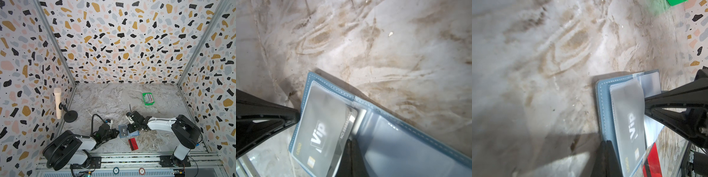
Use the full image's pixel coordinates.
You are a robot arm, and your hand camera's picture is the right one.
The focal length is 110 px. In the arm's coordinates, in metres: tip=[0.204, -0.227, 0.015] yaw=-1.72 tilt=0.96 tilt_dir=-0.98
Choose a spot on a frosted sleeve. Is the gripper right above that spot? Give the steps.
Frosted sleeve: at (626, 99)
Where the gripper would land: (603, 145)
Error right in the image ~ 0.025 m
Error up in the image ~ 0.038 m
Image right, in the arm's axes = (cos(yaw), sin(yaw)) = (cos(-1.72), sin(-1.72)) = (-0.149, -0.989)
Image up, in the arm's axes = (-sin(yaw), cos(yaw)) = (0.989, -0.149)
Move = error right * image right + error up * image up = 0.025 * (-0.149, -0.989) + 0.038 * (0.989, -0.149) = (0.034, -0.030) m
New position = tip + move = (0.204, -0.227) + (0.034, -0.030) = (0.238, -0.257) m
Distance to move = sqrt(0.034**2 + (-0.030)**2) = 0.045 m
Lined up (within 0.02 m)? 0.045 >= 0.02, so no
